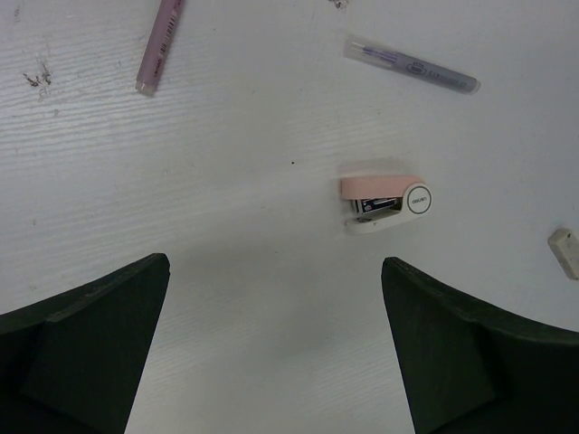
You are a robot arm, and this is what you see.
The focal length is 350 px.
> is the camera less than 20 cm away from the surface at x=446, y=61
No
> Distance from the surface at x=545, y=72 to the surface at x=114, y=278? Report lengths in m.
0.375 m
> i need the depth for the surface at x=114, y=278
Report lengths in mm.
112 mm
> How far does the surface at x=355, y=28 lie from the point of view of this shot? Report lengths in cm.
25.5 cm
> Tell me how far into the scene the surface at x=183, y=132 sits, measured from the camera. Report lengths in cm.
23.3 cm
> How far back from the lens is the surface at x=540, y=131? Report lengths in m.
0.316 m
